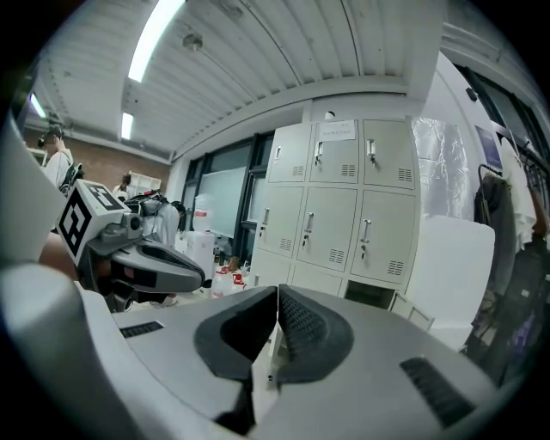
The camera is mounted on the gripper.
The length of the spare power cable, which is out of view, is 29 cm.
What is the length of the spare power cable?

The spare power cable is stated to be 29 cm long.

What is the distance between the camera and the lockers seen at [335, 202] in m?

0.66

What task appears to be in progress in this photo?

No specific task is evident, although the gripper is facing a bank of furniture in the room.

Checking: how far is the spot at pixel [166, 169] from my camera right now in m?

3.48

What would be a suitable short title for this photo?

Fisheye view of a room with lockers

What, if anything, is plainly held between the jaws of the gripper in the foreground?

Nothing is plainly held

